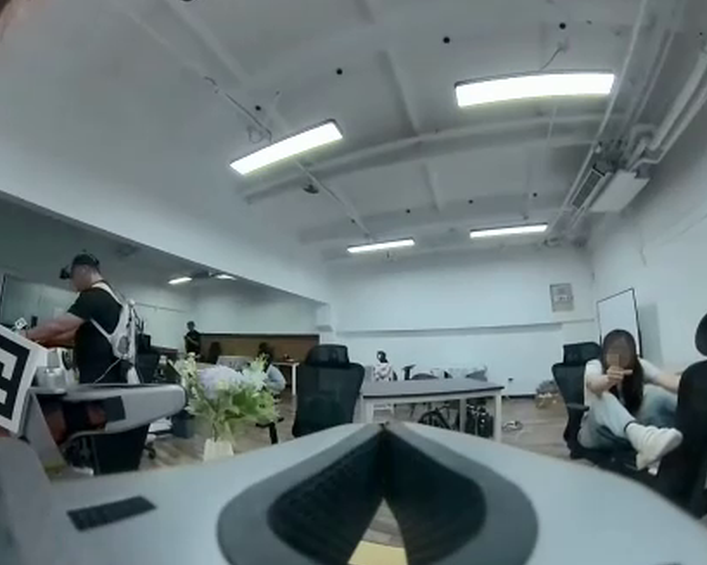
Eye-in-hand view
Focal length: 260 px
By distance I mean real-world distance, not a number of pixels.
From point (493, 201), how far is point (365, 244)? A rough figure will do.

222 centimeters

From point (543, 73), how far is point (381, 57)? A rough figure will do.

145 centimeters

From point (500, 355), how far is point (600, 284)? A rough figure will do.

225 centimeters

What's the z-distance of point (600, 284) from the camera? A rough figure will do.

336 centimeters

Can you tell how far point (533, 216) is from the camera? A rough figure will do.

358 centimeters

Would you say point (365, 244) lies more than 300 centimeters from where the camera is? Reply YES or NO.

YES

